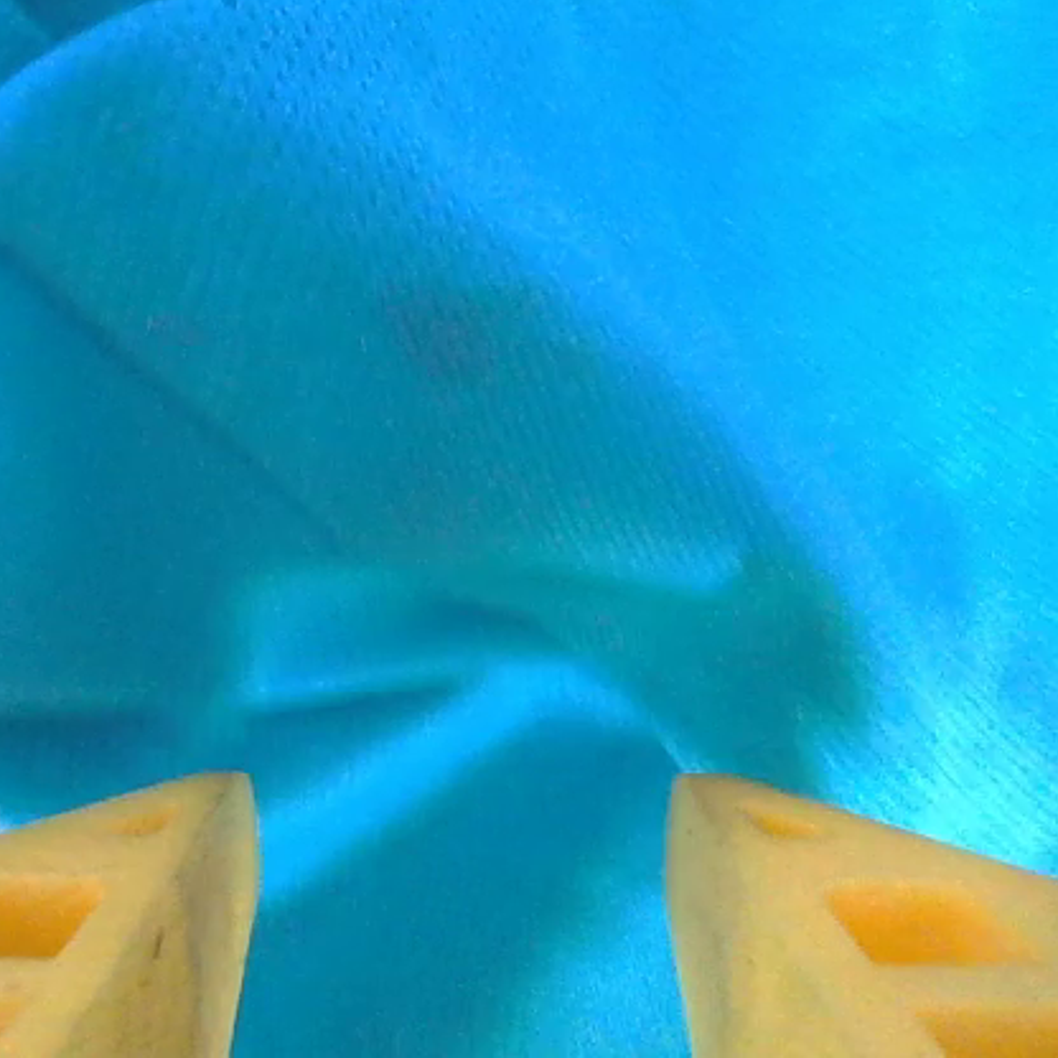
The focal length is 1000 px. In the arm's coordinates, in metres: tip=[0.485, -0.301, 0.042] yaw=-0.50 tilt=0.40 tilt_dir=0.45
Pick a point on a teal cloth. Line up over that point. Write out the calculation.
Teal cloth: at (67, 377)
Spot straight below the gripper: (427, 695)
Gap right in the picture ≈ -0.034 m
Gap up in the picture ≈ 0.036 m
Picture right, in the arm's axes = (cos(yaw), sin(yaw)) = (cos(-0.50), sin(-0.50)) = (0.878, -0.479)
Picture up, in the arm's axes = (-sin(yaw), cos(yaw)) = (0.479, 0.878)
Move = gap right × picture right + gap up × picture up = -0.034 × (0.878, -0.479) + 0.036 × (0.479, 0.878) = (-0.013, 0.048) m
Goal = tip + move = (0.485, -0.301) + (-0.013, 0.048) = (0.472, -0.253) m
Length of the move = √((-0.013)² + 0.048²) = 0.050 m
Lined up before the move (within 0.02 m)? 0.050 ≥ 0.02, so no
